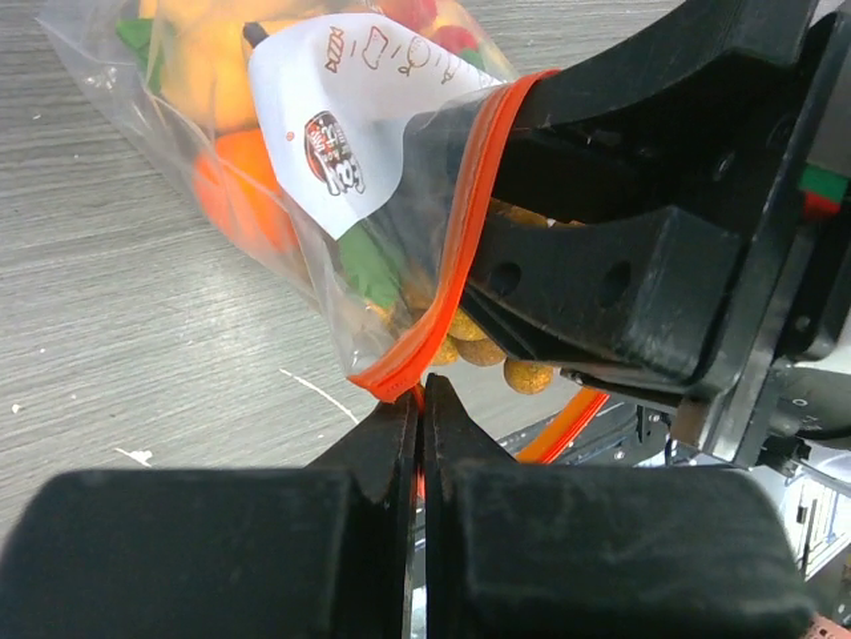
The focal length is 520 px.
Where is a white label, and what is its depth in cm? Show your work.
Position in the image: (341, 80)
Edge pixels: (280, 32), (402, 147)
Size in pixels = √((402 - 280)² + (147 - 32)²) = 168 px
Actual size ≈ 4.1 cm
Distance = focal length · actual size / size in pixels = 520 · 4.1 / 168 = 12.7 cm
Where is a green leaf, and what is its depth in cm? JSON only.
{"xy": [370, 265], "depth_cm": 12.7}
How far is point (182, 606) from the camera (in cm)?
2.9
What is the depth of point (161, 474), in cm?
3.5
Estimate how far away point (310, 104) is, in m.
0.13
